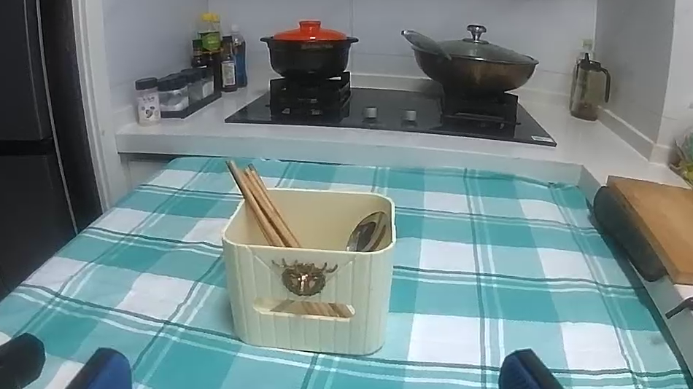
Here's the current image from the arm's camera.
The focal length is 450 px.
[request] Could you tell me whether the cream utensil holder @ (270, 281) would fit into a gap 20 centimeters wide? Yes or no?
[reply] yes
[request] Along the viewing direction, how far away is the metal spoon @ (371, 229)?
[reply] Roughly 48.3 centimeters.
[request] The wok @ (468, 68) — depth?
[reply] It's 91.3 centimeters away.
[request] What's the z-distance of the wooden cutting board from the camera?
[reply] 52.9 centimeters, roughly.
[request] Distance, the wok @ (468, 68) to the metal spoon @ (371, 229)?
[reply] It's about 61.9 centimeters.
[request] Report the depth value at the cream utensil holder @ (270, 281).
[reply] Estimated at 40.8 centimeters.
